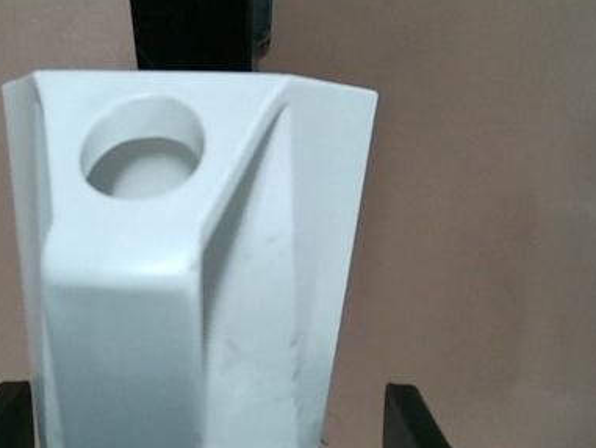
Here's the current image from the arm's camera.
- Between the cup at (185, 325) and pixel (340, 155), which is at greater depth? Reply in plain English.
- Comparing how far the cup at (185, 325) and pixel (340, 155) are from the camera, the farther is pixel (340, 155).
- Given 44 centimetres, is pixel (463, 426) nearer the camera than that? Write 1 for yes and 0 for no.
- 0
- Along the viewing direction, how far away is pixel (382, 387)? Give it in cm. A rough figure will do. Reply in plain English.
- Measured from the camera, pixel (382, 387) is 53 centimetres away.
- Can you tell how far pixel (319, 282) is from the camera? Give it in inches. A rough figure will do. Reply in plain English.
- Pixel (319, 282) lies at roughly 6 inches from the camera.
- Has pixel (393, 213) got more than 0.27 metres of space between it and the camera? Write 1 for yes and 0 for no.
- 1
